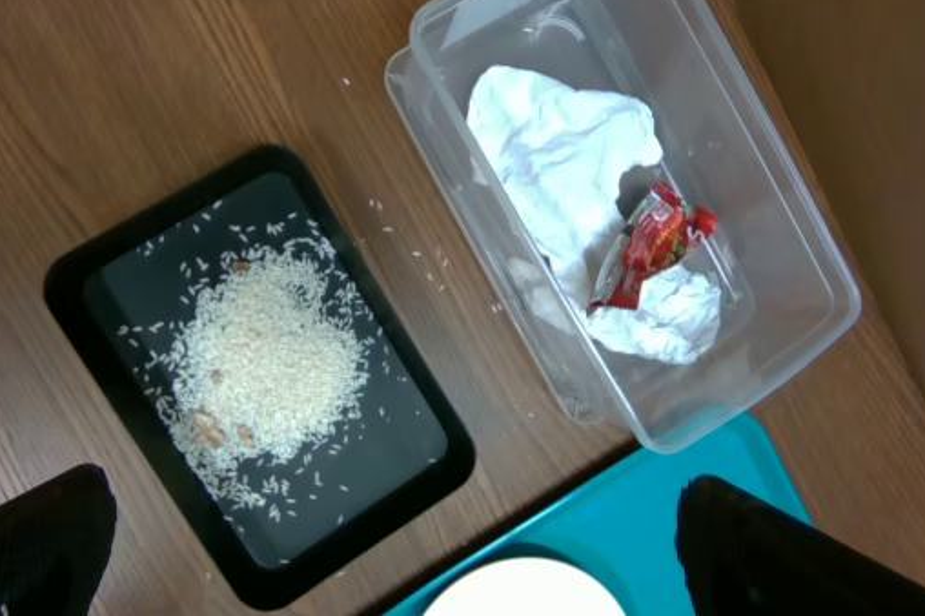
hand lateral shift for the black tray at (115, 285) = left 7.8 in
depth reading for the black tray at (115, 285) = 16.1 in
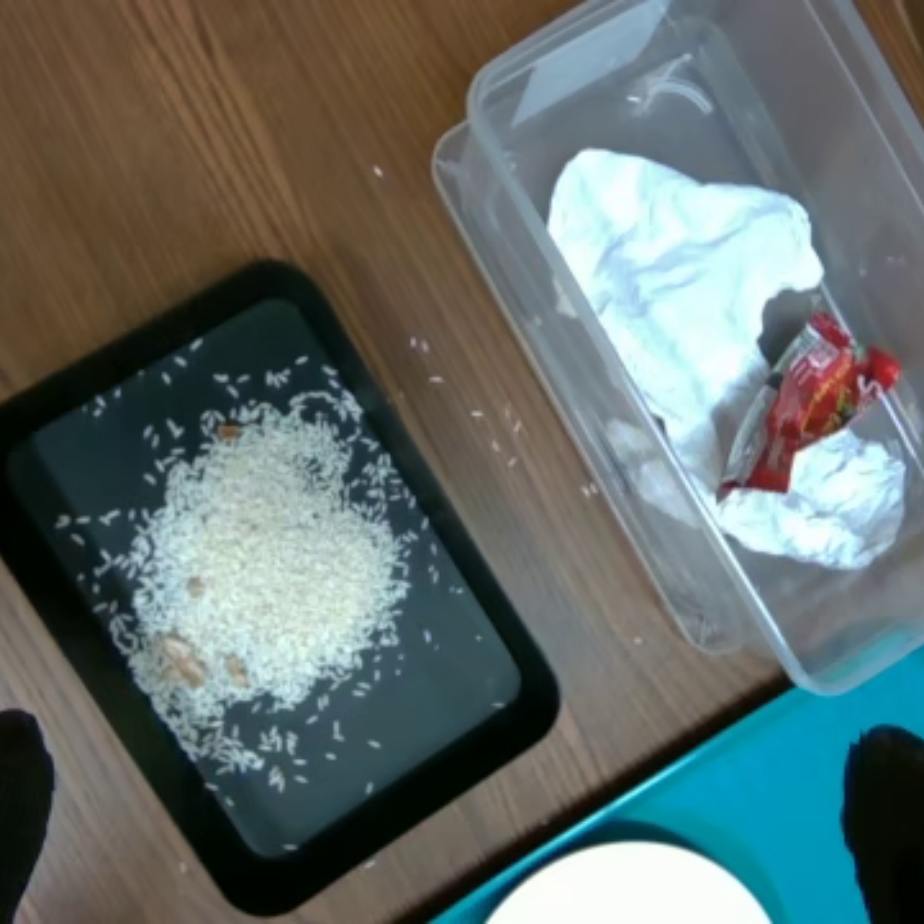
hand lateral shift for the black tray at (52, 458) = left 7.8 in
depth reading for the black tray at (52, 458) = 16.1 in
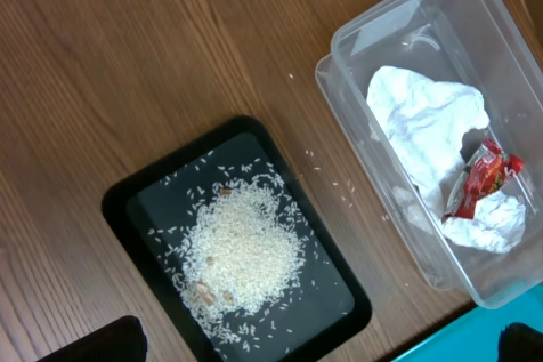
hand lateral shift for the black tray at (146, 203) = left 7.8 in
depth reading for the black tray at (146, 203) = 16.1 in
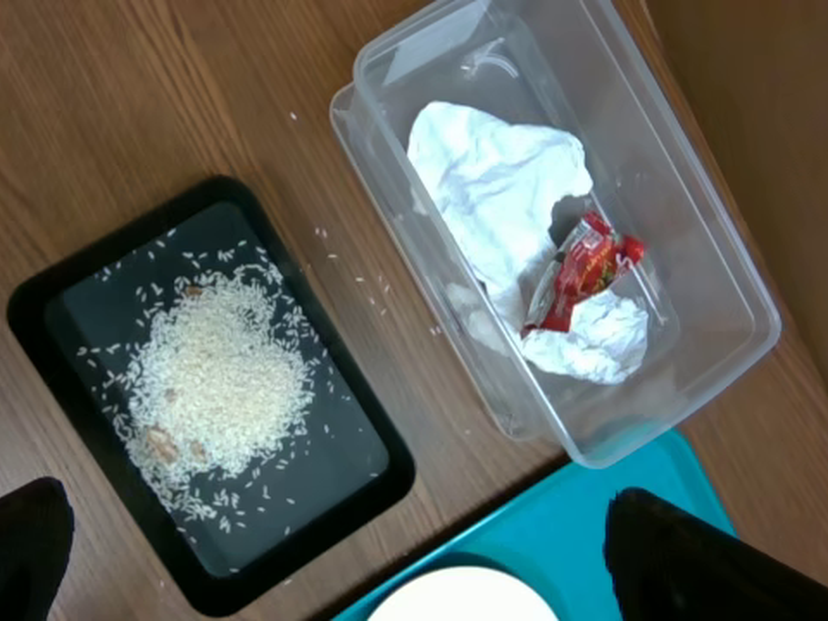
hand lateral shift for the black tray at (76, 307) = left 7.7 in
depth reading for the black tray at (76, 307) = 16.1 in
